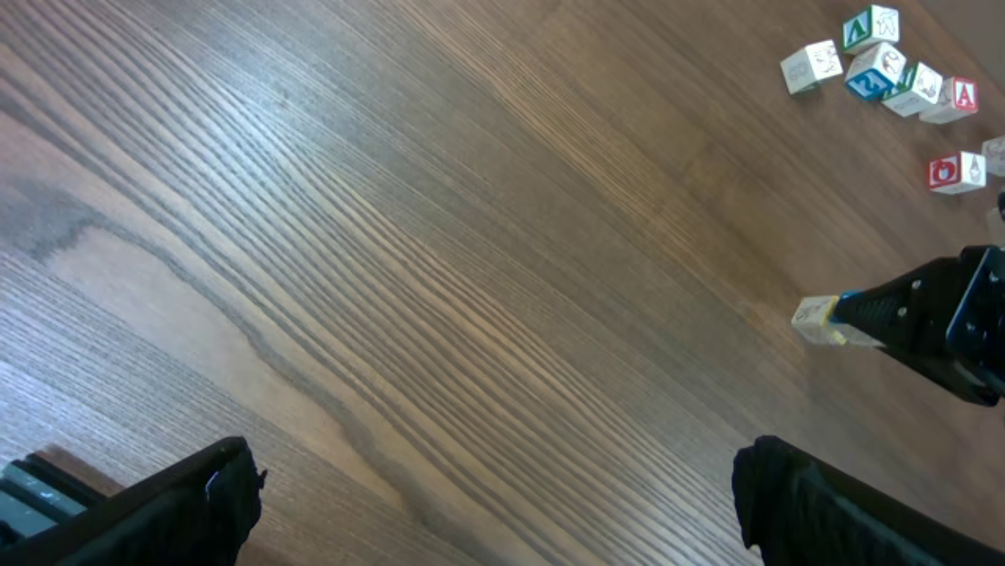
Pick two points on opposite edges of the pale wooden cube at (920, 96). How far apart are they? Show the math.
Physical size ≈ 3.8 cm
Edges: (900, 80), (932, 106)
Apparent size = √((932 - 900)² + (106 - 80)²) = 41 px
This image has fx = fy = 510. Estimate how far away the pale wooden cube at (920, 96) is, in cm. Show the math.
Distance from the camera = focal length × physical size / apparent size = 510 × 3.8 / 41 = 47.3 cm
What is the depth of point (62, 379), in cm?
29.1
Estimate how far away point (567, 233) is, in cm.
38.2
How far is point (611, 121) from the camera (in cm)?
40.1
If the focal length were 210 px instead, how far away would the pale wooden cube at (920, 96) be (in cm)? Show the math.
Distance from the camera = focal length × physical size / apparent size = 210 × 3.8 / 41 = 19.5 cm
